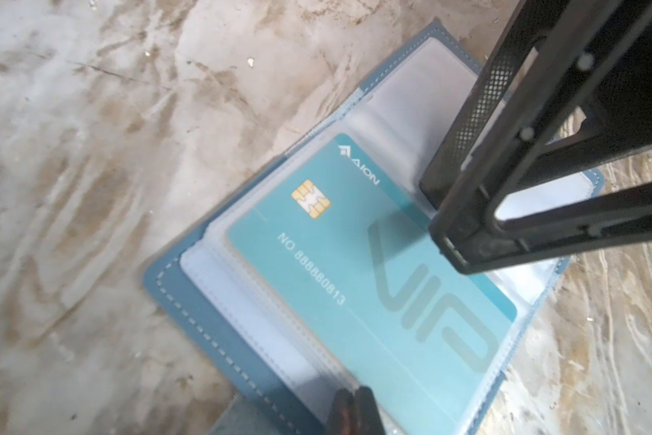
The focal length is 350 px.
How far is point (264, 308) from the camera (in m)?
0.101
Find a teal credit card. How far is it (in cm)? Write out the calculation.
Location: (412, 323)
Endpoints: (282, 182), (478, 389)
Span in the image = sqrt((478 - 282)**2 + (389 - 182)**2) = 285 px
True span ~ 8.7 cm
Distance from the camera = focal length * true span / span in the image = 350 * 8.7 / 285 = 10.7 cm
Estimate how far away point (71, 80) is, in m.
0.118
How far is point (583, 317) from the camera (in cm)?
13.7
